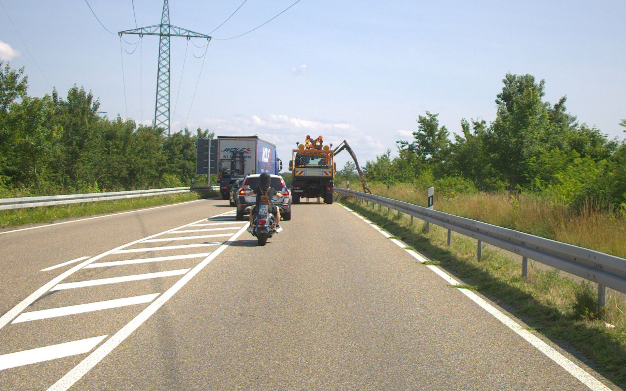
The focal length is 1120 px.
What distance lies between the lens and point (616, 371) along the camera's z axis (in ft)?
28.3

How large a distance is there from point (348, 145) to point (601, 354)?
57.6 meters

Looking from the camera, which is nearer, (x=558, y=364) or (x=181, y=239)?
(x=558, y=364)

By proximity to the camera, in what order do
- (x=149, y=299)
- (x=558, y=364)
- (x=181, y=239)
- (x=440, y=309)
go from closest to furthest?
(x=558, y=364) < (x=440, y=309) < (x=149, y=299) < (x=181, y=239)

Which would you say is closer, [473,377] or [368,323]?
[473,377]

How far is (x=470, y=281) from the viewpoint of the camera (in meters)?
16.0

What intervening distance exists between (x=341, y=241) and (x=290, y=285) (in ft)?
34.4

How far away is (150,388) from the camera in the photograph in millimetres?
7935

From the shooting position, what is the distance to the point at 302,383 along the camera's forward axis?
26.7 feet

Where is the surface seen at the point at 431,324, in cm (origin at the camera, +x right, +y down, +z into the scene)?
(123, 135, 1142)

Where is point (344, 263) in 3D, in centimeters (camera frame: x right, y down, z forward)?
(58, 122, 1923)

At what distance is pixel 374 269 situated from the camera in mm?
17862

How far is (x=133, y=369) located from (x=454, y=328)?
3.68 metres

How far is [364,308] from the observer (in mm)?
12688

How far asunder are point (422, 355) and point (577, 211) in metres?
18.2

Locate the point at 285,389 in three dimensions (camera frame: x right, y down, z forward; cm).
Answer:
(-18, 139, 789)

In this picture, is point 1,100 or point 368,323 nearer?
point 368,323

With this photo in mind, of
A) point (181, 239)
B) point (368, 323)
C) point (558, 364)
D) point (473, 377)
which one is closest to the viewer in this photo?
point (473, 377)

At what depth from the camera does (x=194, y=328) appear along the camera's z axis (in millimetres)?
10941

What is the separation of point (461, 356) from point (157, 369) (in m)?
2.53

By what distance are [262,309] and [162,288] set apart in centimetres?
257

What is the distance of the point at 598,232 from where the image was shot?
2388 centimetres

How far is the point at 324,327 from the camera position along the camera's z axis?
36.4 feet
